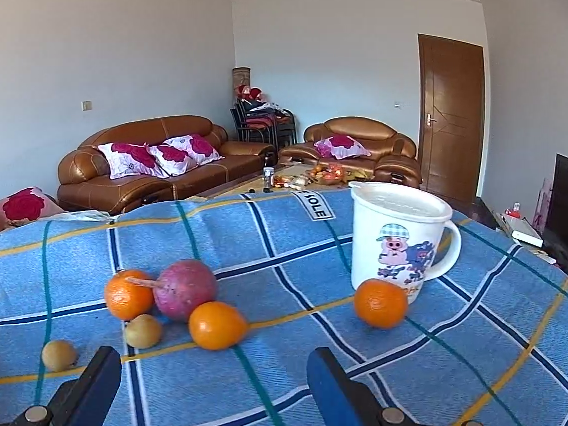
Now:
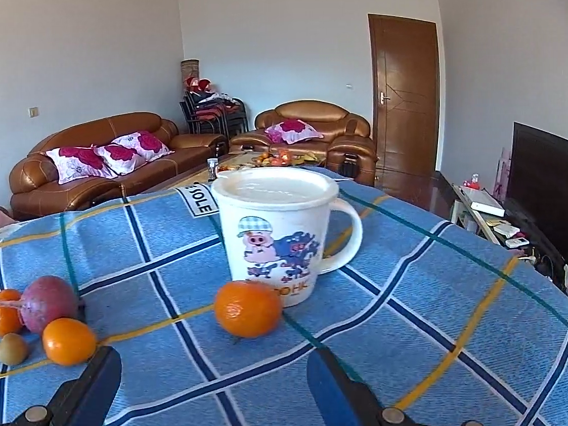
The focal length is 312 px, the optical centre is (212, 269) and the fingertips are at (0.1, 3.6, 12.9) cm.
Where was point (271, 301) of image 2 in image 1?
[402, 298]
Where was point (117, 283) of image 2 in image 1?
[244, 274]
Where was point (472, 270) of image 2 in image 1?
[539, 285]
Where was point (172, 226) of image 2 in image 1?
[295, 226]
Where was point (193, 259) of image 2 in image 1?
[313, 259]
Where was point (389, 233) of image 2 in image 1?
[475, 251]
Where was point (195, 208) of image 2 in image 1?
[312, 211]
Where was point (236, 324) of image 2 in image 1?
[379, 315]
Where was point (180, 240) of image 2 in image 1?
[302, 239]
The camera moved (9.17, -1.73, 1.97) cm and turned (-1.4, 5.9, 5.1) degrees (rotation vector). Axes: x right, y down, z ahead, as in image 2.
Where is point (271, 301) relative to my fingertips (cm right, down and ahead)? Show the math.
Match in image 1: (402, 298)
Lens distortion: too large to triangulate
Depth by eye ~ 21.0 cm
Right of the camera = (x - centre x) * depth / focal length = (271 - 212) * 21.0 / 312 = 4.0 cm
Down from the camera = (y - centre y) * depth / focal length = (301 - 269) * 21.0 / 312 = 2.2 cm
From the fingertips = (right, down, depth) - fingertips = (4.0, 2.2, 21.0) - (0.1, 3.6, 12.9) = (3.9, -1.4, 8.1) cm
Between the fingers? no
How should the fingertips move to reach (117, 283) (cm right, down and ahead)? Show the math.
Match in image 1: (244, 274)
Lens distortion: small
With the camera's turn undone = (244, 274) rotated by (1.4, -5.9, -5.1) degrees = (212, 265)
Parallax in x = 212 - 117 = 95 px
Pixels from centre = 212 - 212 = 0 px
Depth = (focal length * move right - pixels from centre * move ahead) / parallax = (312 * 9.17 - 0 * 1.97) / 95 = (2861.04 - 0) / 95 = 2861.04 / 95 = 30.1 cm
Right of the camera ~ -9.5 cm
Down from the camera ~ 1.4 cm
From the fingertips = (right, down, depth) - fingertips = (-9.5, 1.4, 30.1) - (0.1, 3.6, 12.9) = (-9.6, -2.2, 17.2) cm
Between the fingers? no
